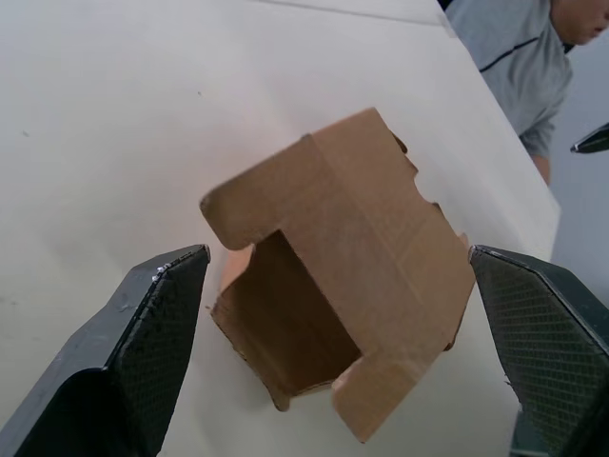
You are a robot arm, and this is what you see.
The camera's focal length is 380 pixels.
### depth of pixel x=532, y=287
about 7 centimetres

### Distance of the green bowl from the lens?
green bowl not found

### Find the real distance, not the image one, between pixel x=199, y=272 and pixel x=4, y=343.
about 6 centimetres

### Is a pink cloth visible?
no

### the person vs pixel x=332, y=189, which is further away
the person

